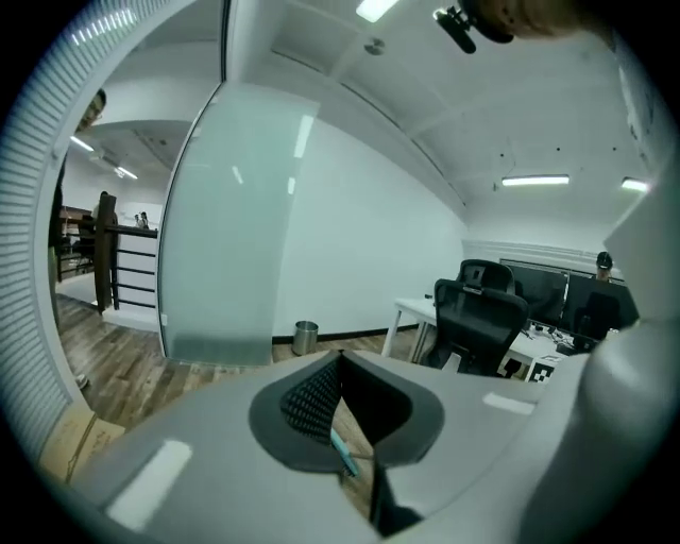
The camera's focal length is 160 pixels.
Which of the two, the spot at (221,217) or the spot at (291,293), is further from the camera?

spot at (291,293)

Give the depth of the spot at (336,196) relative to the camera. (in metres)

1.63

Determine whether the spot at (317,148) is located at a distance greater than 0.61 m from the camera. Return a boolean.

true

